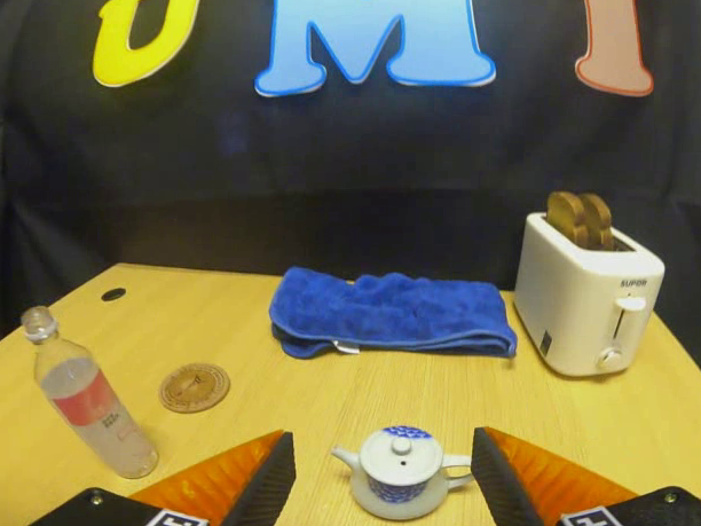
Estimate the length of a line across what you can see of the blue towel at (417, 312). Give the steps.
Actual span ≈ 32.9 cm
Opposite edges: (269, 312), (505, 312)
Span in pixels = 505 − 269 = 236 px
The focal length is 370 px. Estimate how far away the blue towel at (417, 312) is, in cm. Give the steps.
Depth = focal length × actual span / span in pixels = 370 × 32.9 / 236 = 51.6 cm
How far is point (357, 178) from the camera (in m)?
0.546
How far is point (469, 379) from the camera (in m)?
0.405
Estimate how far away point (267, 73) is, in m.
0.474
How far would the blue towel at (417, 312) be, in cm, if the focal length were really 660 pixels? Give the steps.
Depth = focal length × actual span / span in pixels = 660 × 32.9 / 236 = 92.0 cm
